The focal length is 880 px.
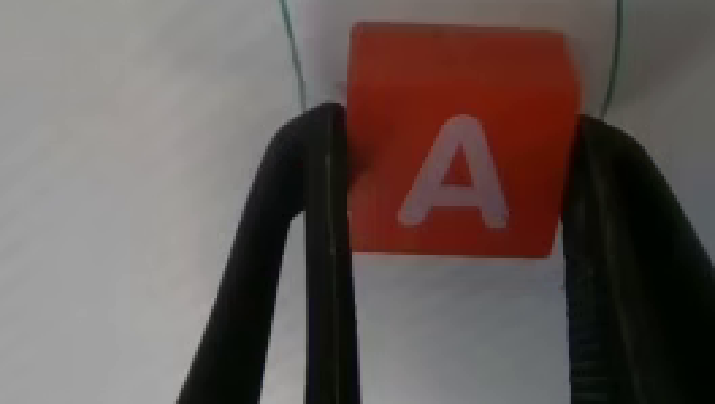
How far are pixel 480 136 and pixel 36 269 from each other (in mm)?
82

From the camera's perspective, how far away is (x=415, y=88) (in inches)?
4.39

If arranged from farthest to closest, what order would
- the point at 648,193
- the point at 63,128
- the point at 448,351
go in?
the point at 448,351 → the point at 63,128 → the point at 648,193

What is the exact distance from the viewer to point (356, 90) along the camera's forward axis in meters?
0.113

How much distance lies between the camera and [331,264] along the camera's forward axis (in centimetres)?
9.9

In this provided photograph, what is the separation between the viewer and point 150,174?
0.138 metres

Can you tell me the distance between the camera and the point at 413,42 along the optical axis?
118 millimetres

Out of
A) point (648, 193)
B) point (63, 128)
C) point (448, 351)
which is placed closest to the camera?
point (648, 193)

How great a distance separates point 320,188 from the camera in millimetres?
108

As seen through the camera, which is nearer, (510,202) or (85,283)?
(510,202)

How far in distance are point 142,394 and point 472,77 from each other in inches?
3.71

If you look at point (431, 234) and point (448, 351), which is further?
point (448, 351)

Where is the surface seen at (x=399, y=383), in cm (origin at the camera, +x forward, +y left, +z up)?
(16.2, -0.8, -3.3)

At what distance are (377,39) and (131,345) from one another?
77mm

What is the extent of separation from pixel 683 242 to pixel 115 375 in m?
0.109

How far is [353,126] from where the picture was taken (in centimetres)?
11.6

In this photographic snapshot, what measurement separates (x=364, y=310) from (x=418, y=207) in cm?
3.7

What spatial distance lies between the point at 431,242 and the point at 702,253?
1.53 inches

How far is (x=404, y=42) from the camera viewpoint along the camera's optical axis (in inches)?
4.63

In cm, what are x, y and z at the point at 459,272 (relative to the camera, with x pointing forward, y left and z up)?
(14.6, -1.7, -1.2)

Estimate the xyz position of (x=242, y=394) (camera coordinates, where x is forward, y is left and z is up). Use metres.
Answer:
(0.086, 0.011, -0.019)

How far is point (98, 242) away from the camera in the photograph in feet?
0.479
